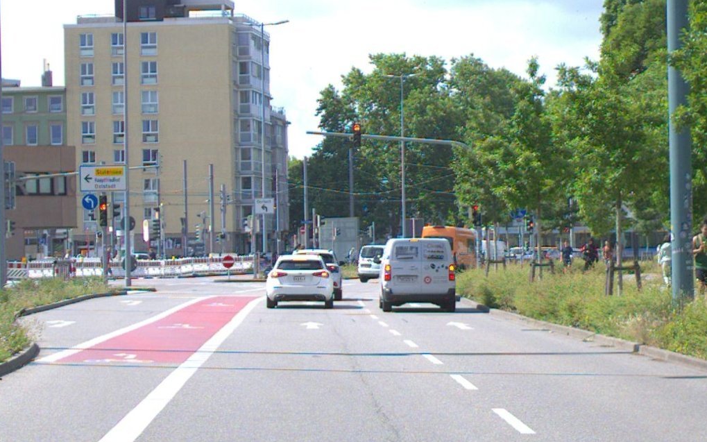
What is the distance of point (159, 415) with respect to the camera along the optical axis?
20.1 metres

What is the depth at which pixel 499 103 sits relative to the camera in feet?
232

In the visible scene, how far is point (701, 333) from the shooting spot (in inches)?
1259

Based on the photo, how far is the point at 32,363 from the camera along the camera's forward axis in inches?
1088

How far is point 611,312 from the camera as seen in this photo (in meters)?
40.5

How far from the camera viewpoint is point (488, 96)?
71.0 metres
